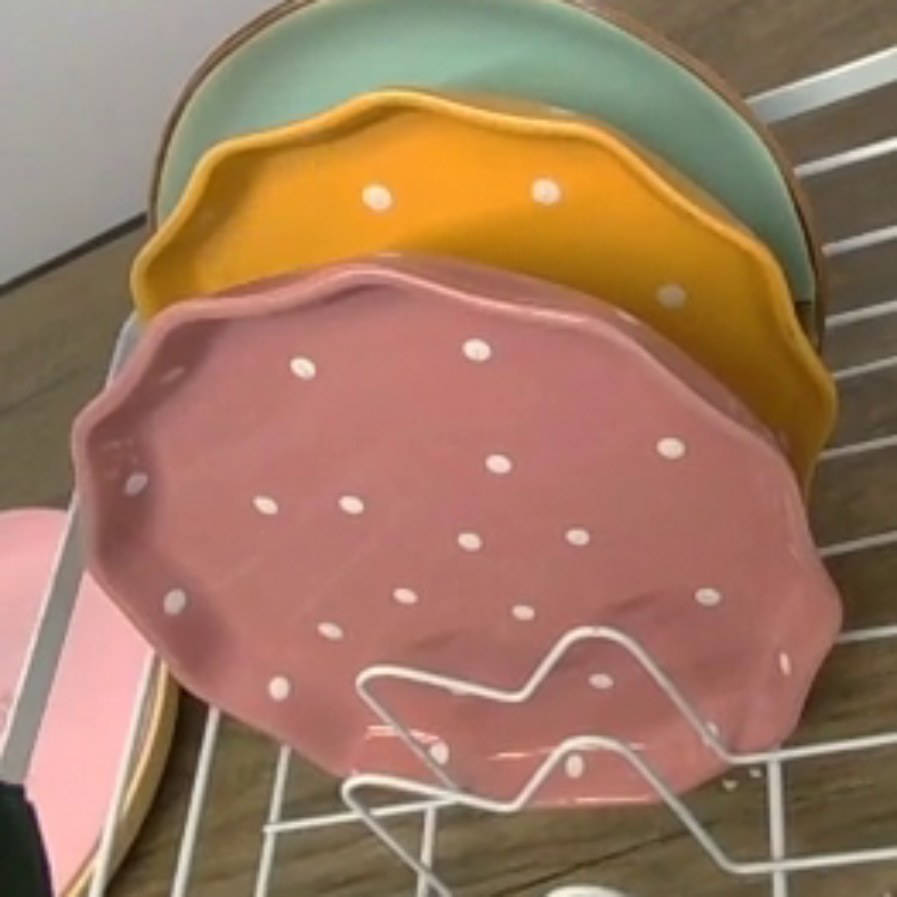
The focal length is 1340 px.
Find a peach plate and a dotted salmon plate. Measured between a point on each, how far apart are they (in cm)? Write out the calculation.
Peach plate: at (542, 193), depth ~ 33.4 cm
Dotted salmon plate: at (433, 467), depth ~ 32.8 cm
Offset across the image ~ 7.3 cm
Depth offset = 33.4 - 32.8 = 0.6 cm
Total distance = sqrt(offset across the image**2 + depth offset**2) = sqrt(7.3**2 + 0.6**2) = 7.3 cm
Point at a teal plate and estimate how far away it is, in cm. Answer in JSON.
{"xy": [443, 32], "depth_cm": 33.4}
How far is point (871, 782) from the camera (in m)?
0.37
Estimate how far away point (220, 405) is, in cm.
32.1
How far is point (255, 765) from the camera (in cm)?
47.0
